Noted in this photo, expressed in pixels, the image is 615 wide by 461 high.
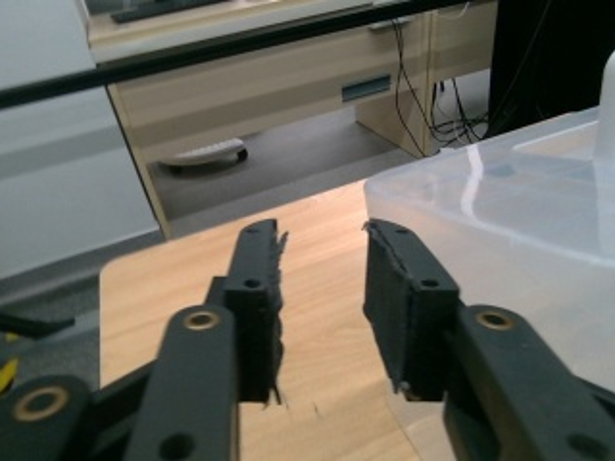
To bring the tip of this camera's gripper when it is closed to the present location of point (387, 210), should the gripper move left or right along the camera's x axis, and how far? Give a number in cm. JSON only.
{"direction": "right", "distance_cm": 4.0}

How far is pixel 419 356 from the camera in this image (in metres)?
0.079

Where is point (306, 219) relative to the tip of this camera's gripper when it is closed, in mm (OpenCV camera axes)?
(-5, -21, 436)

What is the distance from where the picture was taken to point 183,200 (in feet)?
5.938

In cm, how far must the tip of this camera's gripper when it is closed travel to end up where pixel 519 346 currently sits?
5.9

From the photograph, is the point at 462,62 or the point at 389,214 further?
the point at 462,62

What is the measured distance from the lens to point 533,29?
4.519ft

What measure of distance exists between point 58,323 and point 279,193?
3.147ft

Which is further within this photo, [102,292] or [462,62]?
[462,62]

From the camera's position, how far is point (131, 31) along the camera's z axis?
1220 millimetres

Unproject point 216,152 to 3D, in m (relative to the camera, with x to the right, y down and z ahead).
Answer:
(-0.441, -0.374, 1.981)

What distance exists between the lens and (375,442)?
12.15 inches

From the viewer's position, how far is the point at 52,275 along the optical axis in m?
1.436

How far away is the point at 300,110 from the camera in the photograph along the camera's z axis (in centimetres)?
158.3

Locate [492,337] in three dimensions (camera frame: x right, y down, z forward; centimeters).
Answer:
(2.8, 1.6, 6.5)

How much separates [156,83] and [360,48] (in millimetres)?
751

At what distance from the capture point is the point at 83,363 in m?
1.124

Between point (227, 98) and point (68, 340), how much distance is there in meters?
0.933

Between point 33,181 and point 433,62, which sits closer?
point 33,181

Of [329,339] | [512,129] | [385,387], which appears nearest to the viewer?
[385,387]

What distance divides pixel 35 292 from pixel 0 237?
22.5cm

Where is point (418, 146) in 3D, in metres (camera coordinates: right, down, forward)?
(0.482, -0.368, 1.870)

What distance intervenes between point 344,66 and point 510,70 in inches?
22.61

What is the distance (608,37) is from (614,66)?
4.319 ft

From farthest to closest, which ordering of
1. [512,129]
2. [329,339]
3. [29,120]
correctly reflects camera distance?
[512,129] > [29,120] > [329,339]

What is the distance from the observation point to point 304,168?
1.941m

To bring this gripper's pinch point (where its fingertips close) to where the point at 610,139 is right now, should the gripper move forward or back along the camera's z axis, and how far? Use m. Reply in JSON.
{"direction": "forward", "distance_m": 0.093}
